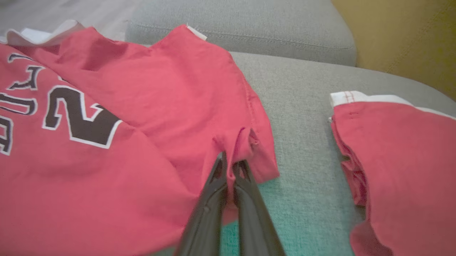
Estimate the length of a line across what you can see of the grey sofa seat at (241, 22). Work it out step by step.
Real span: about 50.5 cm
Edges: (135, 11), (351, 34)
Apparent span = sqrt((351 - 135)^2 + (34 - 11)^2) = 217 px
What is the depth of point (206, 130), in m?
0.15
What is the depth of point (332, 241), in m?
0.12
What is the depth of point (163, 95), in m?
0.17
